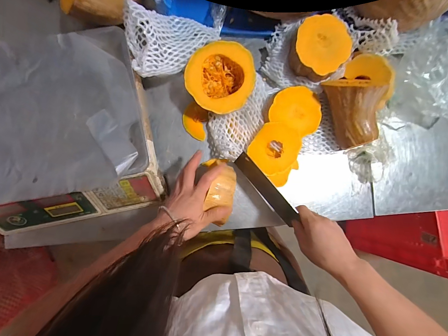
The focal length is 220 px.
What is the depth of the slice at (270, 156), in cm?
46.0
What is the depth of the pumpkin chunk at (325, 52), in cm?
44.1
